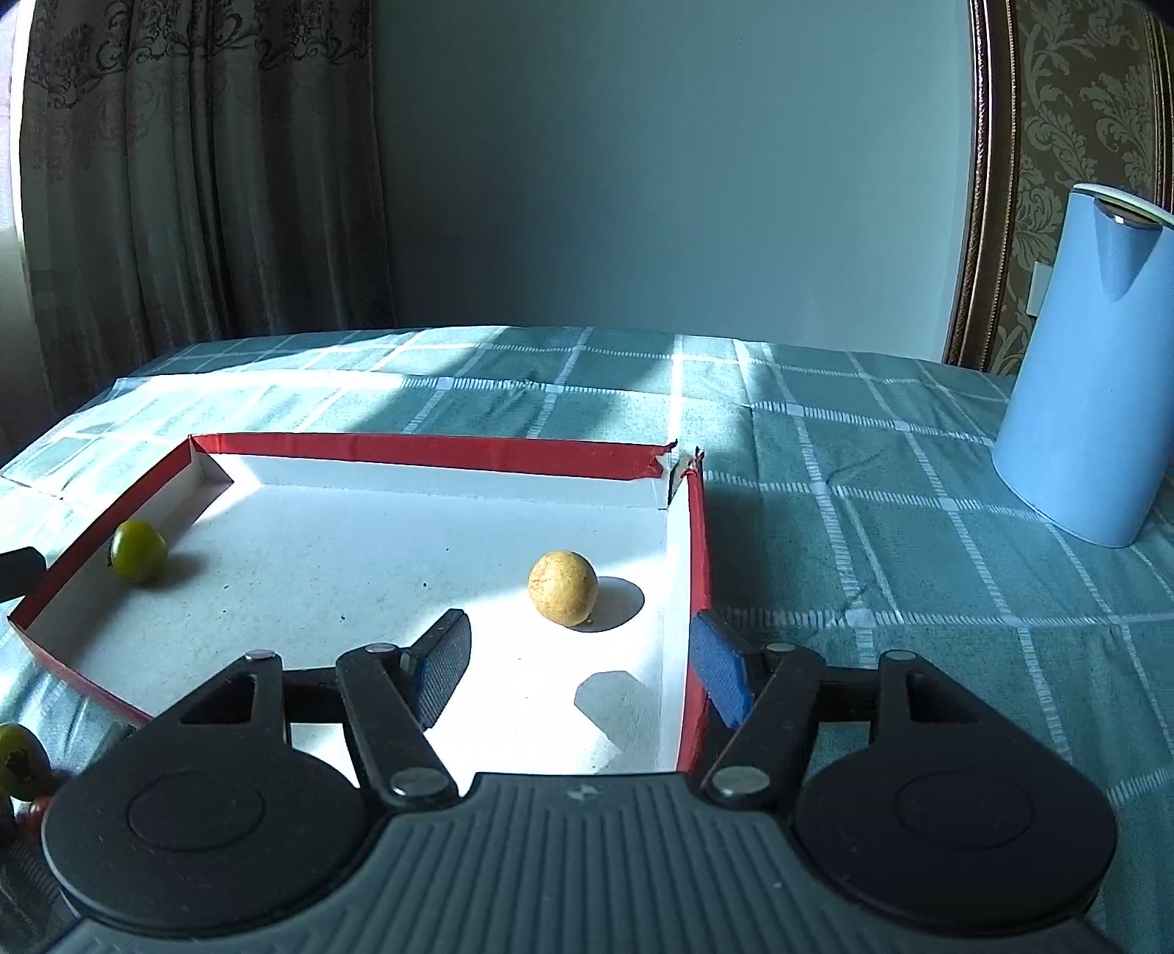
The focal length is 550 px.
Relative to the round brownish-green fruit at (x=136, y=544), is steering to the right a move away from or toward it?

away from

If a crop box centered on the round tan-yellow fruit at (x=564, y=588) were slid until it was centered on the round brownish-green fruit at (x=136, y=544), would it slide right or left?

left

